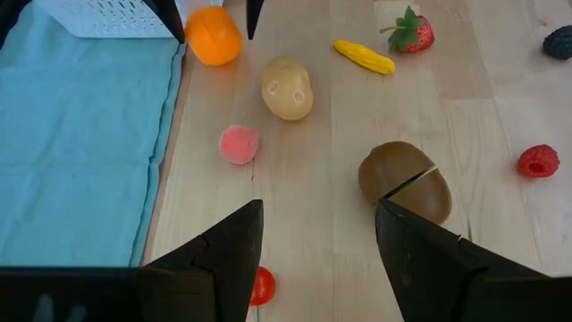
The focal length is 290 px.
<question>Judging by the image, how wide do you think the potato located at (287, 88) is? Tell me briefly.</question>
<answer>4.0cm, roughly.</answer>
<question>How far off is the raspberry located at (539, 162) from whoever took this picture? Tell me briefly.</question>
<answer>Roughly 20.6cm from the viewpoint.</answer>
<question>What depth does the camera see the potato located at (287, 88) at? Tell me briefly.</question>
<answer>23.3cm from the camera.</answer>
